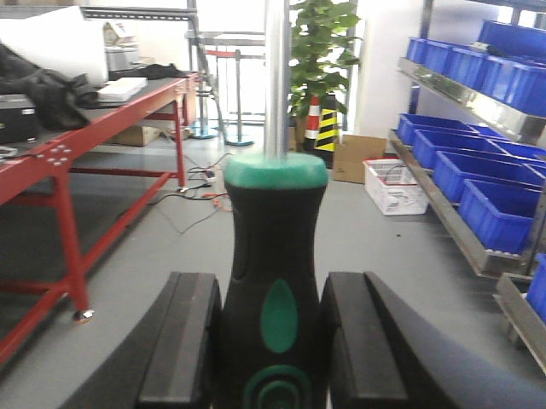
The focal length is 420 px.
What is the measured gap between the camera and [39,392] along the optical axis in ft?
4.808

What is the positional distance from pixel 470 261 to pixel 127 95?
1.811 meters

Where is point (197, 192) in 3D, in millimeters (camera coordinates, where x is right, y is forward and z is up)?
(-528, 3023, -11)

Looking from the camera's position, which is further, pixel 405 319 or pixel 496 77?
pixel 496 77

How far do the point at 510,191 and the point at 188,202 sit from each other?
1.900 meters

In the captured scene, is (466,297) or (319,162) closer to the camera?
(319,162)

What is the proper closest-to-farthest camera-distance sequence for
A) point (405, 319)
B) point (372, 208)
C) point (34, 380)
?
point (405, 319)
point (34, 380)
point (372, 208)

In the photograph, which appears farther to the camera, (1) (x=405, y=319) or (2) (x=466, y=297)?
(2) (x=466, y=297)

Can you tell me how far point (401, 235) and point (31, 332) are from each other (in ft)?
6.333

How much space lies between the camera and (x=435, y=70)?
2.328 meters

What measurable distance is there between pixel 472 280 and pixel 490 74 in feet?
3.286

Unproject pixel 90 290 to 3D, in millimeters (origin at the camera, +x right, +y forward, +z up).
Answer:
(-840, 1984, -465)

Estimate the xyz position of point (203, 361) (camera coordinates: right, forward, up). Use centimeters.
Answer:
(-1.3, 7.9, -3.2)

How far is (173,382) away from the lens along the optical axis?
72mm

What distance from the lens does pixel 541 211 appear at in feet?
4.866

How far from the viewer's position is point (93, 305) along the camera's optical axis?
6.195 ft

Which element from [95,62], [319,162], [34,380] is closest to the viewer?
[319,162]

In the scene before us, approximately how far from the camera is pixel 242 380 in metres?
0.097

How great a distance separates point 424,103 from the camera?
10.670 feet

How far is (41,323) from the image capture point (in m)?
1.783

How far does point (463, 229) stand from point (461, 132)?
3.857 ft

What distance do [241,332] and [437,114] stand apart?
3481mm

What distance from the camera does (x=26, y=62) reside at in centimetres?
205.9
